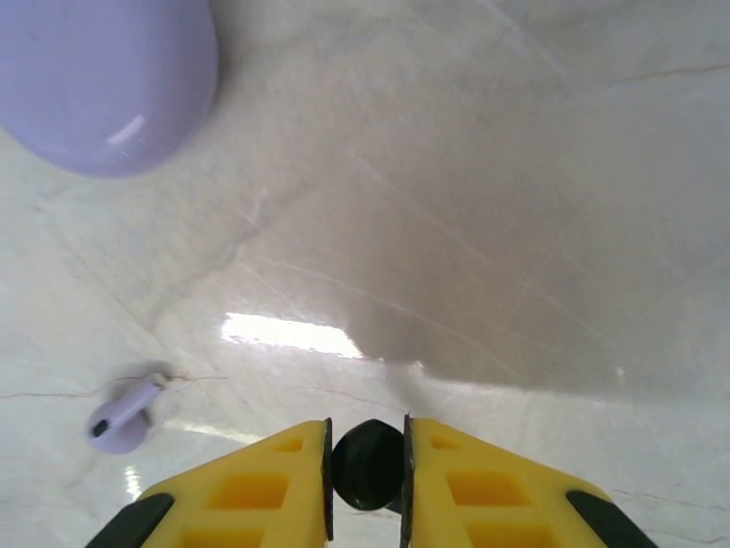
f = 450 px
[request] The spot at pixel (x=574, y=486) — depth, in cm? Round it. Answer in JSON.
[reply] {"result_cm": 6}
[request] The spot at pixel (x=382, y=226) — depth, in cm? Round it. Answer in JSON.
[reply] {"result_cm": 9}
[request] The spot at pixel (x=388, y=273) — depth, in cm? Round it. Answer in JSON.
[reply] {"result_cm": 10}
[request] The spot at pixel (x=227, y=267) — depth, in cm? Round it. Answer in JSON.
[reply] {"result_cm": 11}
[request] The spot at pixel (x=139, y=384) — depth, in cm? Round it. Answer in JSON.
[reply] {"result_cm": 12}
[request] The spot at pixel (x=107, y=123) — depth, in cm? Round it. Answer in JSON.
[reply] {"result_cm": 8}
